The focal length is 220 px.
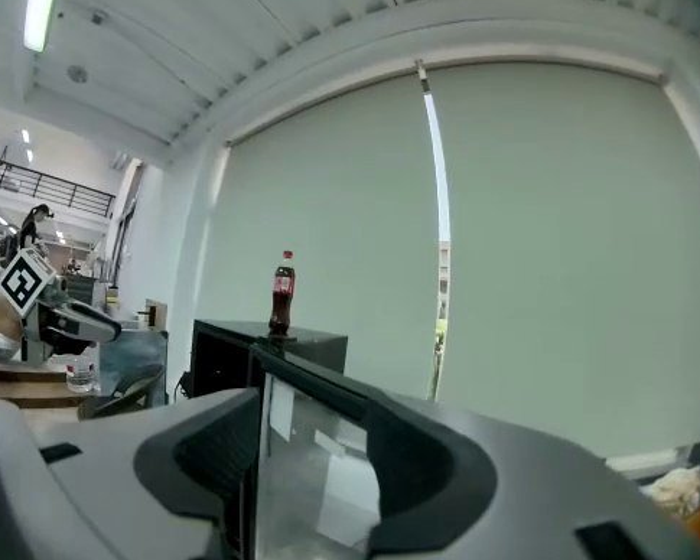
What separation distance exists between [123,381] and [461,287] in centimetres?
194.8

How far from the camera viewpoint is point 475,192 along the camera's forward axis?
852mm

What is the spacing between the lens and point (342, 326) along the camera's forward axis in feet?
3.31

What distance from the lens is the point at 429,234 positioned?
0.91 metres

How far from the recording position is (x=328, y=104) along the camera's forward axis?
1248mm

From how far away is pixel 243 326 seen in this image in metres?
0.59

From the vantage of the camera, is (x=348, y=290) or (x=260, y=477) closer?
(x=260, y=477)

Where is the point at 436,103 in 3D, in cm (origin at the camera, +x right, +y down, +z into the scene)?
(48.9, -92.3, 95.9)

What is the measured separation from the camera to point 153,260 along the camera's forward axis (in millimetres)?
1632

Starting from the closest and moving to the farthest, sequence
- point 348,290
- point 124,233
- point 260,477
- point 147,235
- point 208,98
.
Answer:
point 260,477, point 348,290, point 208,98, point 147,235, point 124,233

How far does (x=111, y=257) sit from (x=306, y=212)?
582.7cm

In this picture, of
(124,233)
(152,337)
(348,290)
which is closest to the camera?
(348,290)

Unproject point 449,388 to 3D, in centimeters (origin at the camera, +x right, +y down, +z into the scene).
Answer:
(40.5, 42.5, 79.4)

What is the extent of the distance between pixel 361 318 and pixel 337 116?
123.9cm

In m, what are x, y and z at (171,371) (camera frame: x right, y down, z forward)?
(-1.372, 0.729, 1.272)

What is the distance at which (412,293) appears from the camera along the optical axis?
910mm

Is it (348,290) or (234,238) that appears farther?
(234,238)

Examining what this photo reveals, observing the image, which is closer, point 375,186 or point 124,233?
point 375,186

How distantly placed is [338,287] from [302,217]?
47.3 cm

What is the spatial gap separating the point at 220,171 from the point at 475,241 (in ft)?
6.67

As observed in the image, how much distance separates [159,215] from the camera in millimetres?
1748

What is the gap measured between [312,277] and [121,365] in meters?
1.46

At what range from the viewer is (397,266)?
3.113 ft
